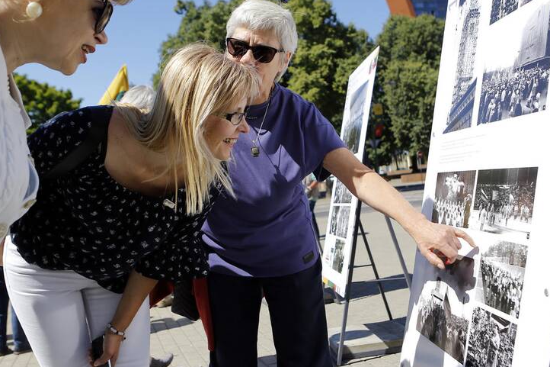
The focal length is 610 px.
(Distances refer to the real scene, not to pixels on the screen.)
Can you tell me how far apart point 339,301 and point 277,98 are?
190 inches

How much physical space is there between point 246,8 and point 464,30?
938 mm

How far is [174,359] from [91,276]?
3.46 m

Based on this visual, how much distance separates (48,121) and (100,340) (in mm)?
782

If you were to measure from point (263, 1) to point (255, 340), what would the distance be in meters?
1.54

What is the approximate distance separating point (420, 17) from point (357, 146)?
135ft

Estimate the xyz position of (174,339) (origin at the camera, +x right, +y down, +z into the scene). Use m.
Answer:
(-0.99, 1.55, 6.07)

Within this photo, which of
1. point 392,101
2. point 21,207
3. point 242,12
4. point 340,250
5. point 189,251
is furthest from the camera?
point 392,101

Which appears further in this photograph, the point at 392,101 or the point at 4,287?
the point at 392,101

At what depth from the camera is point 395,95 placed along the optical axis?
37974 millimetres

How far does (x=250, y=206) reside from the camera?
8.21 feet

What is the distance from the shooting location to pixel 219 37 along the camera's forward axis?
1067 inches

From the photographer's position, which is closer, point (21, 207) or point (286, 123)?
point (21, 207)

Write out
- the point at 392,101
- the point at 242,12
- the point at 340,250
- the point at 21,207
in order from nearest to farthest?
1. the point at 21,207
2. the point at 242,12
3. the point at 340,250
4. the point at 392,101

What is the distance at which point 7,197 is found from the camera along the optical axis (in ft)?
3.73

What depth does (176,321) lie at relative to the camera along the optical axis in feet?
22.7

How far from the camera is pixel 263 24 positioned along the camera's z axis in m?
2.61

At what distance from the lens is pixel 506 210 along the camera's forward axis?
183 cm

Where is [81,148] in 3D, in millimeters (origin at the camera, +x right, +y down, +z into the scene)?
(-582, -105, 1842)

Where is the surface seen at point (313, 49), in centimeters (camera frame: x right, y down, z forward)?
(167, -578, 2642)

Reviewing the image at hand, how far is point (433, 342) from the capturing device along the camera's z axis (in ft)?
7.31

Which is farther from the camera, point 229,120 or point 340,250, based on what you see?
point 340,250

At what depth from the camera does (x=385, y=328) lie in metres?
5.52
